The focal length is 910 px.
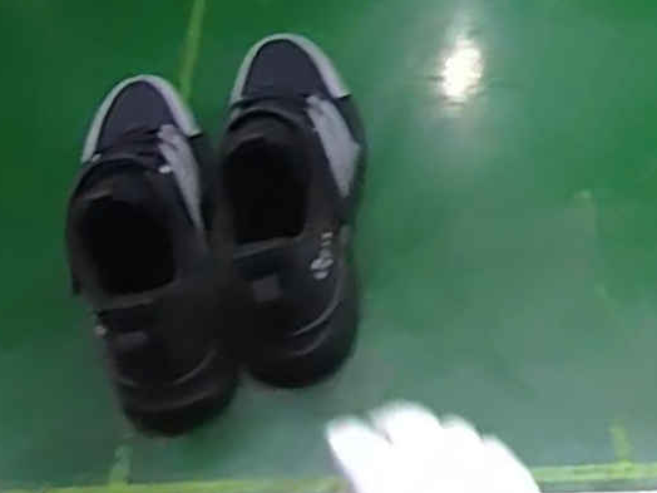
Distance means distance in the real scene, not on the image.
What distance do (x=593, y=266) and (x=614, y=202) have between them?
6.2 centimetres

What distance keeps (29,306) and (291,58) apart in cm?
28.1

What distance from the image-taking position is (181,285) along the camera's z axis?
566 millimetres

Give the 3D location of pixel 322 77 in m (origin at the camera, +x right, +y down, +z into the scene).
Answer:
(-0.004, -0.136, 0.731)

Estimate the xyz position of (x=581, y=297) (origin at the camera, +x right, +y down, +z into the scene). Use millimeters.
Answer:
(176, 36, 626)

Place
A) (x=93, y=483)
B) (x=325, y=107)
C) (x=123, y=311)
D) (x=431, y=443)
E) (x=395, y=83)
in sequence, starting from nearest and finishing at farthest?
1. (x=431, y=443)
2. (x=123, y=311)
3. (x=93, y=483)
4. (x=325, y=107)
5. (x=395, y=83)

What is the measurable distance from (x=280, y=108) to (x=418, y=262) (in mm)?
150

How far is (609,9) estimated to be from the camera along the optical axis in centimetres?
79.7

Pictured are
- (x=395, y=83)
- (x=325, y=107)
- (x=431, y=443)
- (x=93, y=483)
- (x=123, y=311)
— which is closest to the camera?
(x=431, y=443)

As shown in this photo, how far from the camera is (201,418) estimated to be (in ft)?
2.04

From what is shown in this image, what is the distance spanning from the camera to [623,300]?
0.62 metres

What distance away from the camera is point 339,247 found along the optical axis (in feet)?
2.02

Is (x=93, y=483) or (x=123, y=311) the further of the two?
(x=93, y=483)

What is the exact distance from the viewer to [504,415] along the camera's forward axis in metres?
0.58

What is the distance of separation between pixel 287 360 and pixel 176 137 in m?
0.19

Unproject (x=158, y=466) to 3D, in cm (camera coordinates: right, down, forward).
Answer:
(-11.3, 14.6, 61.2)

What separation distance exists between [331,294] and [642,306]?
0.21 m

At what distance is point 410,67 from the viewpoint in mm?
827

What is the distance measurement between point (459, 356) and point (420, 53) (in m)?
0.33

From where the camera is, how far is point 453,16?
0.82 m

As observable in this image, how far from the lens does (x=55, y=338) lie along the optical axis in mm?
667

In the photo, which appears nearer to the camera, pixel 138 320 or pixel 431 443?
pixel 431 443

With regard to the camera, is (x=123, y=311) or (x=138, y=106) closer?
(x=123, y=311)
